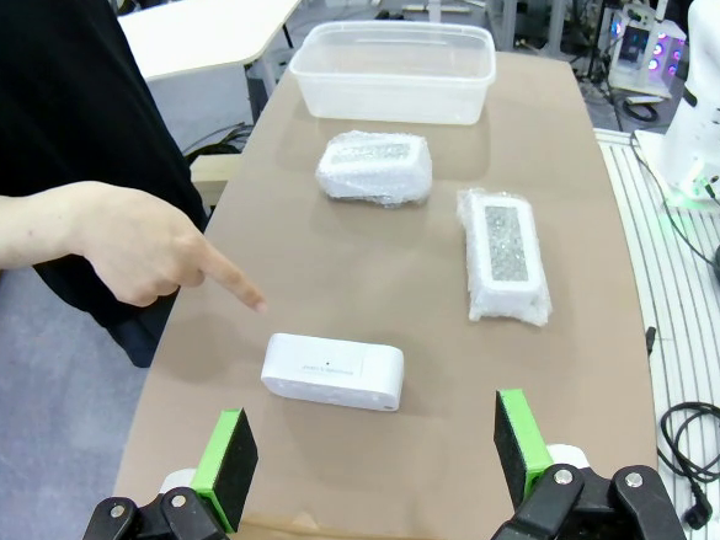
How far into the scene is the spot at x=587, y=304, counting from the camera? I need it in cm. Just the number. 50.0
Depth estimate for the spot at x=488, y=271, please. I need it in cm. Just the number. 47.5
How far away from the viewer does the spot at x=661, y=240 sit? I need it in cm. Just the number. 70.6
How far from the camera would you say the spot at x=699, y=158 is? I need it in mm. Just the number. 680
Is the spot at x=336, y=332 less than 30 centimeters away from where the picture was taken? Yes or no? No.
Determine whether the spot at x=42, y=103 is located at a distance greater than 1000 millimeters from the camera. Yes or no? No.
